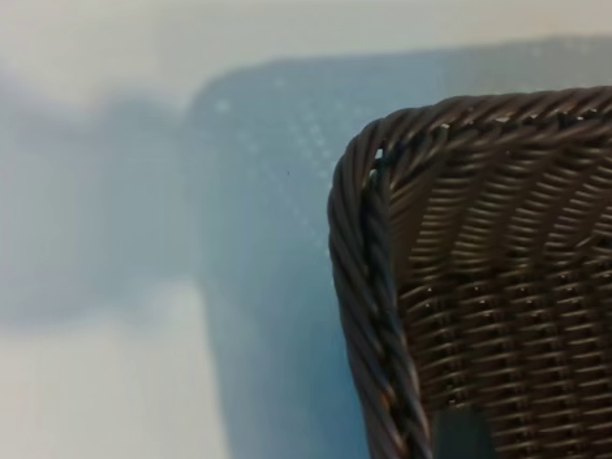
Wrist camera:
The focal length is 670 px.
What's the camera depth reading for the surface at (564, 64)? Tell me briefly.

The surface at (564, 64) sits 22.2 cm from the camera.

What's the camera depth reading for the surface at (31, 385)? Tell me briefly.

The surface at (31, 385) sits 19.3 cm from the camera.

What's the camera depth reading for the surface at (104, 243)? Tell me briefly.

The surface at (104, 243) sits 20.0 cm from the camera.

What's the camera depth reading for the surface at (143, 133)? Tell me briefly.

The surface at (143, 133) sits 20.6 cm from the camera.

